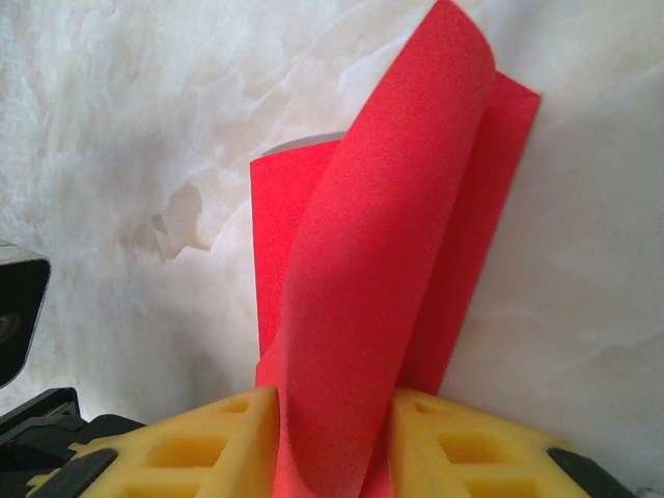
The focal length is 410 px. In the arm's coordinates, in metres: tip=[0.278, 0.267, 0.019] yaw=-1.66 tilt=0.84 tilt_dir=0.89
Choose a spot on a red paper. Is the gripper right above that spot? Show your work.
Red paper: at (375, 222)
Where the gripper would land: (335, 407)
Offset right in the image ~ 0.018 m
Offset up in the image ~ 0.042 m
Image right, in the arm's axes = (cos(yaw), sin(yaw)) = (cos(-1.66), sin(-1.66)) = (-0.089, -0.996)
Image up, in the arm's axes = (-sin(yaw), cos(yaw)) = (0.996, -0.089)
Move = offset right * image right + offset up * image up = 0.018 * (-0.089, -0.996) + 0.042 * (0.996, -0.089) = (0.040, -0.022) m
Goal = tip + move = (0.278, 0.267) + (0.040, -0.022) = (0.318, 0.245) m
Distance to move = sqrt(0.040**2 + (-0.022)**2) = 0.046 m
Lined up (within 0.02 m)? 0.046 >= 0.02, so no
